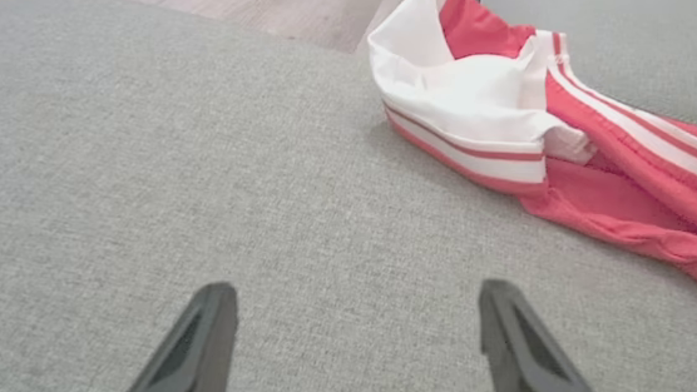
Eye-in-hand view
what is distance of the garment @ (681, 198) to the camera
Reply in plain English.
Approximately 24.9 cm.

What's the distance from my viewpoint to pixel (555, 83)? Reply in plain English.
29.1 cm from the camera.

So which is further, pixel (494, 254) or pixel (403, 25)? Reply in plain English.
My answer is pixel (403, 25).

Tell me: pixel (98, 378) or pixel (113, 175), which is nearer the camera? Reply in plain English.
Looks like pixel (98, 378).

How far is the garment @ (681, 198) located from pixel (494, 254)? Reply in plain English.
Close to 8.0 cm.

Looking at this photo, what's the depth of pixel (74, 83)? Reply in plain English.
Depth: 31.4 cm.

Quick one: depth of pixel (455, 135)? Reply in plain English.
It's roughly 28.3 cm from the lens.

